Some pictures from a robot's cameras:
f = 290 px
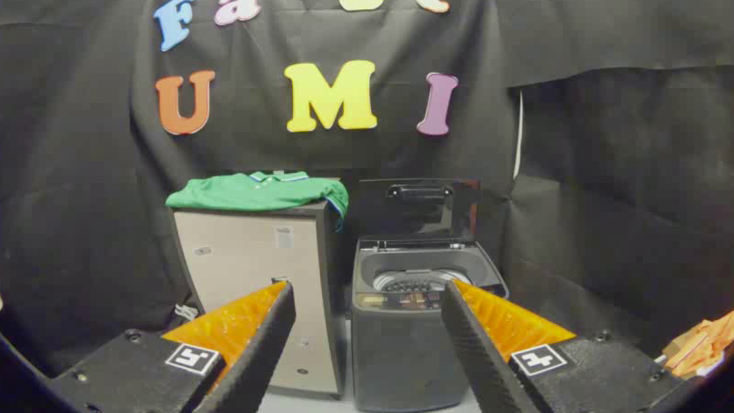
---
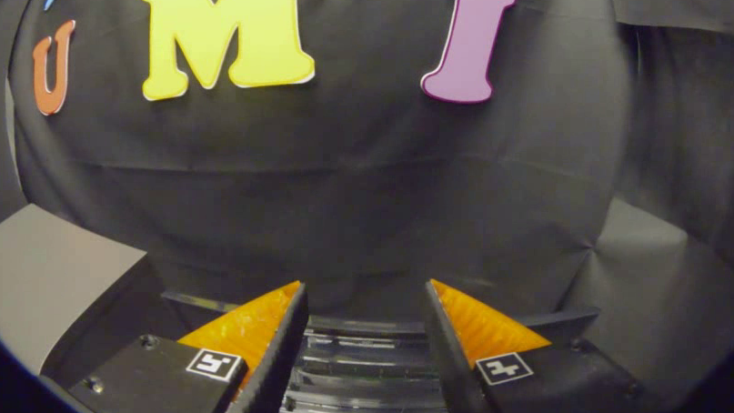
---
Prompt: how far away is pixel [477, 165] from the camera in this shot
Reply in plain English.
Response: Pixel [477, 165] sits about 21.2 inches away.

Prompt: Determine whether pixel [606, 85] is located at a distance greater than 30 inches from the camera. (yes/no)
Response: No.

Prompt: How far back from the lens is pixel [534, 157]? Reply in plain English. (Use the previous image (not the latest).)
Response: 39.3 inches, roughly.

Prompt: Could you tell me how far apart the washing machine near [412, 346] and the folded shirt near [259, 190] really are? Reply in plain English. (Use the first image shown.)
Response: I'd say 22.3 inches.

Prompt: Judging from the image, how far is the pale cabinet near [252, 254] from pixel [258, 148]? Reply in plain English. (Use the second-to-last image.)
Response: About 25.5 inches, straight-line.

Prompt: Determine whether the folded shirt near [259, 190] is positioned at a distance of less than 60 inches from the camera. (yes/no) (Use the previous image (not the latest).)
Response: Yes.

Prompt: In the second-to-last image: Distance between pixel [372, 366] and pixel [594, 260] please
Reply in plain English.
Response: ~31.5 inches

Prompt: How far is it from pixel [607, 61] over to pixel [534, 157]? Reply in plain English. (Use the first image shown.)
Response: Estimated: 22.3 inches.

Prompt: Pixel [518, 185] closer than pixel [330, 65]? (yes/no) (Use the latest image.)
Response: No.

